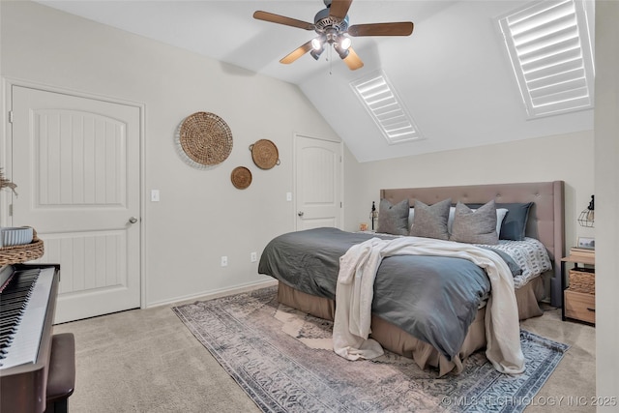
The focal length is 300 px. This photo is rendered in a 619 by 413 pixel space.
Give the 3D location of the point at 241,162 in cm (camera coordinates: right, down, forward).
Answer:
(-83, -53, 364)

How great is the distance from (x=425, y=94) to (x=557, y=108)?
48.4 inches

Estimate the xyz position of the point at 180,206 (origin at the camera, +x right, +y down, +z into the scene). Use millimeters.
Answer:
(-1384, 0, 3205)

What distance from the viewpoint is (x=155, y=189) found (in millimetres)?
3049

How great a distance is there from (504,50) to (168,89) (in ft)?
10.6

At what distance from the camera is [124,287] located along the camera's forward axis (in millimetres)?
2900

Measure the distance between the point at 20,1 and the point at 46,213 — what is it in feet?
5.63

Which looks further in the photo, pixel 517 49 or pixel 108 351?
pixel 517 49

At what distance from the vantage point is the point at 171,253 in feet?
10.3

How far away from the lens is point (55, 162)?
2.55 m

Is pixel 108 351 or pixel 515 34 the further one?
pixel 515 34

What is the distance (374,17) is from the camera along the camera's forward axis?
2.70 m

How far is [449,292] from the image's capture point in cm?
168

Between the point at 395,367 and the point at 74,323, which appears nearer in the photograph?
the point at 395,367

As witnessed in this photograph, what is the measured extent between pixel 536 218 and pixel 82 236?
14.3 ft

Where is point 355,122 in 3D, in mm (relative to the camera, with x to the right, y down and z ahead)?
(661, -1210, 4301)

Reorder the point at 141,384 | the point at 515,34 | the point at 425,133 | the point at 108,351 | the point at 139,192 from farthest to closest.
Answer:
the point at 425,133, the point at 139,192, the point at 515,34, the point at 108,351, the point at 141,384

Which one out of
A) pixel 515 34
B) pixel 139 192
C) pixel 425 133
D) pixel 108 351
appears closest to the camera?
pixel 108 351

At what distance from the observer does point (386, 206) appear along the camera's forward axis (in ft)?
12.6

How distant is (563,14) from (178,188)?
12.1ft

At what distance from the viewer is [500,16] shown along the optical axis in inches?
95.4

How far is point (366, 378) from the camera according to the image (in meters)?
1.74

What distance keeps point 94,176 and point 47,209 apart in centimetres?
44
